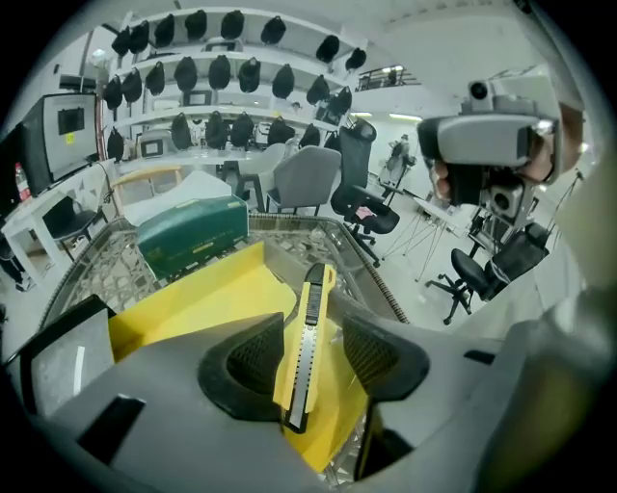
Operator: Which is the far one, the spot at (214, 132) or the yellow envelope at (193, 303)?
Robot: the spot at (214, 132)
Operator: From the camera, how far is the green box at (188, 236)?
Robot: 15.7 cm
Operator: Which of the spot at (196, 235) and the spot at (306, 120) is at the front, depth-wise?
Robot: the spot at (196, 235)
